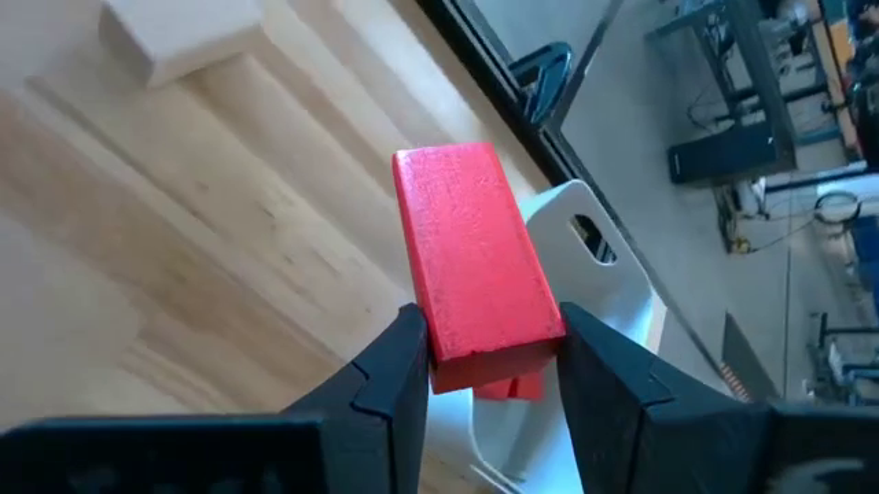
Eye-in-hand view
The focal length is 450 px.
### Switching this landscape shot to portrait by rotating it 90 degrees to the right, is the plain wood block at 169,36 below or above the red block at 484,294?
Above

### Does a tool sliding straight from the plain wood block at 169,36 to the red block at 484,294 move toward the image's left edge?
No

### If a second camera were placed far out along the first camera's view direction, facing back at it, which object would it see as closer, the plain wood block at 169,36 or the red block at 484,294?
The plain wood block

### Is `depth(the plain wood block at 169,36) - depth(the red block at 484,294)` negative or positive?
Positive

